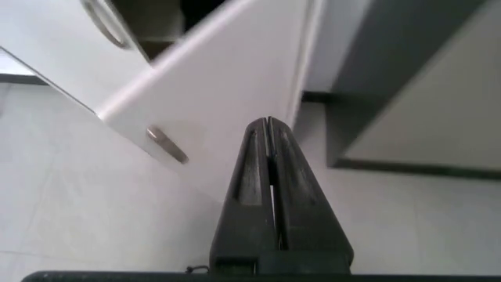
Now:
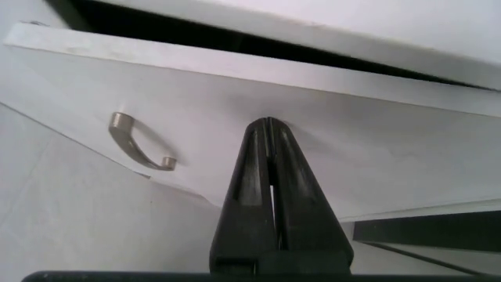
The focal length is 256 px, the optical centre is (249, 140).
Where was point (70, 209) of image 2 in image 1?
[88, 188]
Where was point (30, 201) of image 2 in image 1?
[54, 188]
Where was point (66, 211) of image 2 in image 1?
[85, 189]
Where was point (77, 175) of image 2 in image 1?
[90, 160]
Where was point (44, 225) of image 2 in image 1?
[69, 203]
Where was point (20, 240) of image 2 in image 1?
[52, 219]
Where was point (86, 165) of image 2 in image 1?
[95, 151]
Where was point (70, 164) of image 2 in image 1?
[82, 153]
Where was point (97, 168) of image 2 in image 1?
[105, 152]
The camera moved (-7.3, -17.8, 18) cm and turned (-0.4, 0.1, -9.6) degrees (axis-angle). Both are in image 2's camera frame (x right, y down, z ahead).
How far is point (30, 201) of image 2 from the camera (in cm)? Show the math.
Same point in image 1: (54, 188)
Lens distortion: small
Corrected for the turn = (54, 188) rotated by (0.4, -0.1, 9.6) degrees = (48, 153)
Parallax in y = 153 - 201 = -48 px
Pixels from centre = 153 - 140 = 13 px
Depth = (focal length * move down - pixels from centre * move ahead) / parallax = (256 * (-17.8) - 13 * 18) / (-48) = (-4556.8 - 234) / (-48) = -4790.8 / (-48) = 99.8 cm
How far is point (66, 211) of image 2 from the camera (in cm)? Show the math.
Same point in image 1: (85, 189)
Lens distortion: small
Corrected for the turn = (85, 189) rotated by (0.4, -0.1, 9.6) degrees = (79, 159)
Parallax in y = 159 - 211 = -52 px
Pixels from centre = 159 - 140 = 19 px
Depth = (focal length * move down - pixels from centre * move ahead) / parallax = (256 * (-17.8) - 19 * 18) / (-52) = (-4556.8 - 342) / (-52) = -4898.8 / (-52) = 94.2 cm
